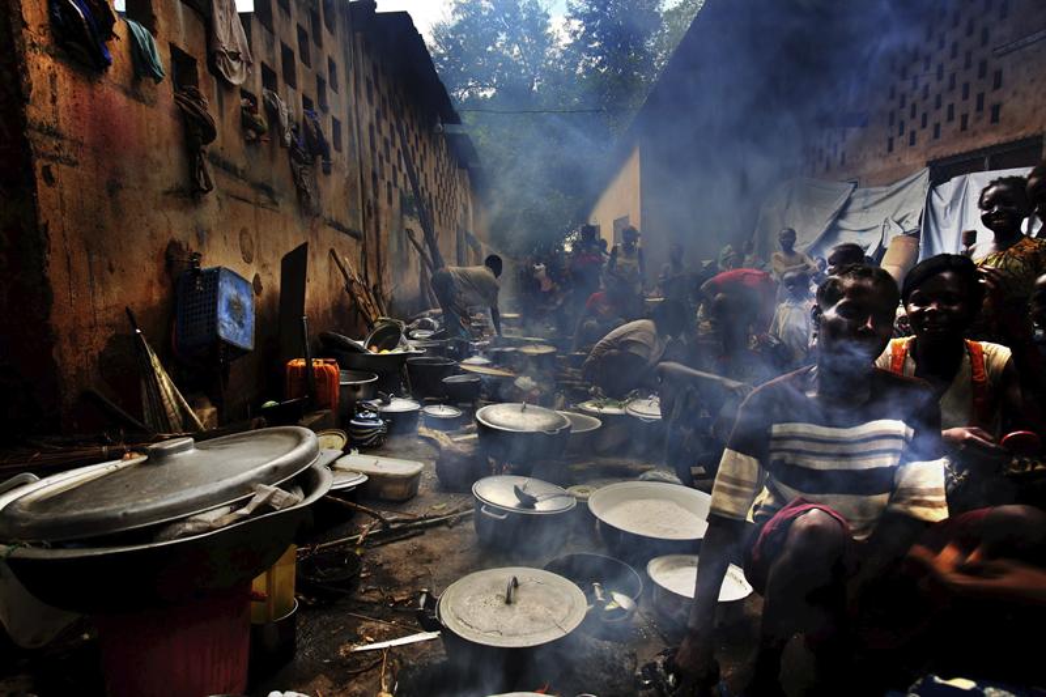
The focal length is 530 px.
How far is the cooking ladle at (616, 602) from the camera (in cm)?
299.6
